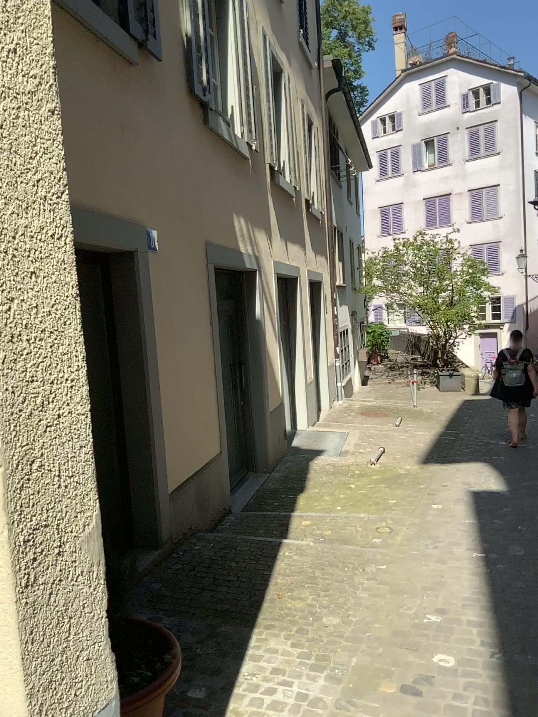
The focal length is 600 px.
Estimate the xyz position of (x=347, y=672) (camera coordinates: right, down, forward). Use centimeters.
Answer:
(35, 143, 269)

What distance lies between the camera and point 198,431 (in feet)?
16.4

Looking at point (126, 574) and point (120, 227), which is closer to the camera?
point (126, 574)

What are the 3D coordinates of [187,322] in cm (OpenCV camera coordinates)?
(-68, -28, 491)

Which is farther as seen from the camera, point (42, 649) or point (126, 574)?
point (126, 574)

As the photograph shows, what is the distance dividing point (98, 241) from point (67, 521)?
105 inches

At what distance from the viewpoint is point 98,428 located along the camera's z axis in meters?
4.03

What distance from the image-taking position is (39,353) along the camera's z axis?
119 cm

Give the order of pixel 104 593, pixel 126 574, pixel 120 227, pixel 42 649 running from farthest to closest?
pixel 120 227 → pixel 126 574 → pixel 104 593 → pixel 42 649

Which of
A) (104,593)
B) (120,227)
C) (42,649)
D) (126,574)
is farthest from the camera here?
(120,227)

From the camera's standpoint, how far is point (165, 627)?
316cm

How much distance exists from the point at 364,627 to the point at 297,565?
97 centimetres

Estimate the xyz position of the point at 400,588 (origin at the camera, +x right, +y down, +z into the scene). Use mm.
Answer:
(803, 1425, 3670)

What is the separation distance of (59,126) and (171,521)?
3.45 metres

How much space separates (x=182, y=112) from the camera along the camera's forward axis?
16.3 ft

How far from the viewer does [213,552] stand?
434 cm

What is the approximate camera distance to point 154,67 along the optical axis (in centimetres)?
440

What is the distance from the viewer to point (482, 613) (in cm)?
328

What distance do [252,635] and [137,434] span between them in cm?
158

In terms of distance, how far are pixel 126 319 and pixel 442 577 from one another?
2.66m

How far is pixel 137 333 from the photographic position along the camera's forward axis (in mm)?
3998

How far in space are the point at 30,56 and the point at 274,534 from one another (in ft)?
13.5
